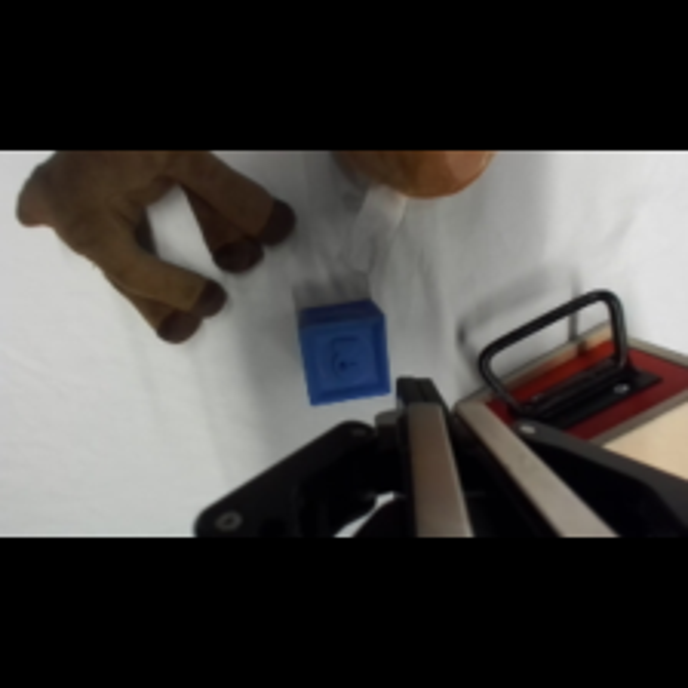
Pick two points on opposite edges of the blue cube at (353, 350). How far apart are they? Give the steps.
True size ≈ 5.6 cm
Opposite edges: (301, 358), (386, 345)
Size in the image = √((386 - 301)² + (358 - 345)²) = 86 px
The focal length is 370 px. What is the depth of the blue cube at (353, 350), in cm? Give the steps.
Depth = focal length · true size / size in the image = 370 · 5.6 / 86 = 24.1 cm
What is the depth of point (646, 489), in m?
0.08
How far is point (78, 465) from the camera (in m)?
0.30
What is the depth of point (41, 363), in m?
0.28
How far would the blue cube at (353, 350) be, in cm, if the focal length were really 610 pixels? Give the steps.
Depth = focal length · true size / size in the image = 610 · 5.6 / 86 = 39.7 cm
